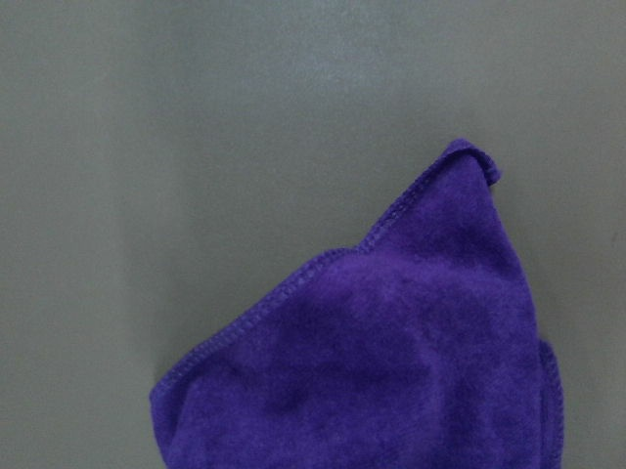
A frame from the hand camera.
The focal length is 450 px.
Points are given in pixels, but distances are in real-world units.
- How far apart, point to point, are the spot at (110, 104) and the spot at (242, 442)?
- My estimate is 15.6 centimetres.
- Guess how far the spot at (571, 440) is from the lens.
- The spot at (571, 440) sits about 20.0 centimetres away.
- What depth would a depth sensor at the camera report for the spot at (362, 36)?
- I'd estimate 20.0 centimetres.
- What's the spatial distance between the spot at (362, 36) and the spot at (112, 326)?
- About 17.1 centimetres, straight-line.
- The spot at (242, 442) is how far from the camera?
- 17.8 centimetres from the camera.
